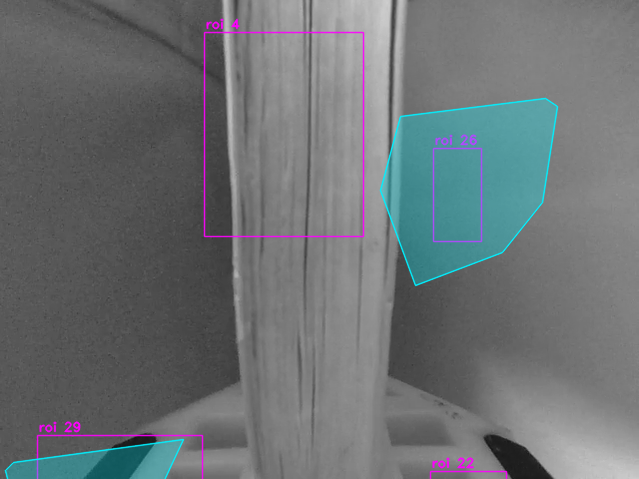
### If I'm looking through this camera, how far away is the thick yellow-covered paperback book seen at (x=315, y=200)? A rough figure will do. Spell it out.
two inches

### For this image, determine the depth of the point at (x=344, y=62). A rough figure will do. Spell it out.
two inches

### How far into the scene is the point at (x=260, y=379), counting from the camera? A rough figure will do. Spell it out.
two inches

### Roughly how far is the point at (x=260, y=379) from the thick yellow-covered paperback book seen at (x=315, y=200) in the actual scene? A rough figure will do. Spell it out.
one inch

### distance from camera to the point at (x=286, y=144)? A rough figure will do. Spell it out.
two inches

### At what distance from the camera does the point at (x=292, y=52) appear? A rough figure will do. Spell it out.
two inches

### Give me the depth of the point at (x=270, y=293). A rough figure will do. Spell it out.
two inches

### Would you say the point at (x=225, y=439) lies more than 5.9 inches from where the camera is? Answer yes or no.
no

